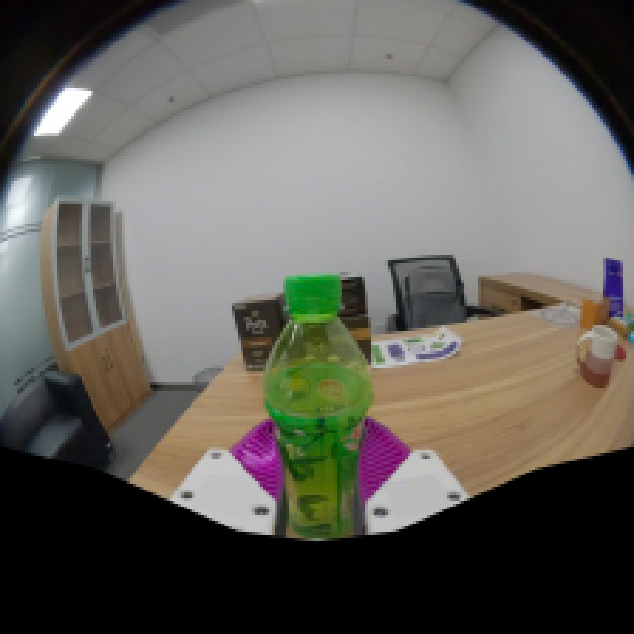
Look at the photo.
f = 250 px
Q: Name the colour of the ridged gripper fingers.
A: purple
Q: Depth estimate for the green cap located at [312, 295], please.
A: 0.10 m
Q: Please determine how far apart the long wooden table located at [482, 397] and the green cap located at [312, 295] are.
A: 0.32 m
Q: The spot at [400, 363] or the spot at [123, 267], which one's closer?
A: The spot at [400, 363]
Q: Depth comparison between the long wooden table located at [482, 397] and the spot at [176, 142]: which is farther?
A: The spot at [176, 142]
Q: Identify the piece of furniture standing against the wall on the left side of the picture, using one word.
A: cabinet
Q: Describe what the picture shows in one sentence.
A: A gripper holds a plastic bottle of green liquid in front of a wooden desk in an office with a mesh chair, a tall cabinet and a black armchair.
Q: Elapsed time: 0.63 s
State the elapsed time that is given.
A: 0.63 s
